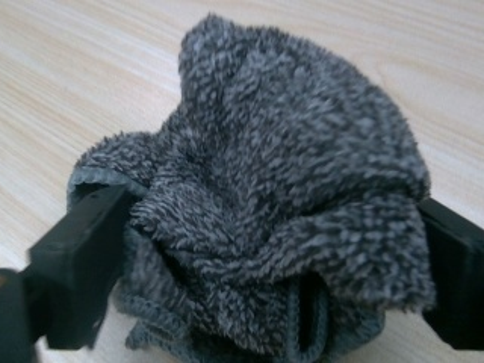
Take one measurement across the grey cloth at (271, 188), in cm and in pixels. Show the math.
True span ≈ 8.8 cm
Endpoints: (68, 188), (427, 188)
Span in the image = 427 - 68 = 359 px
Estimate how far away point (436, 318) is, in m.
0.068
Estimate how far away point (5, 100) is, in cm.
16.4
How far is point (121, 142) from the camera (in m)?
0.091
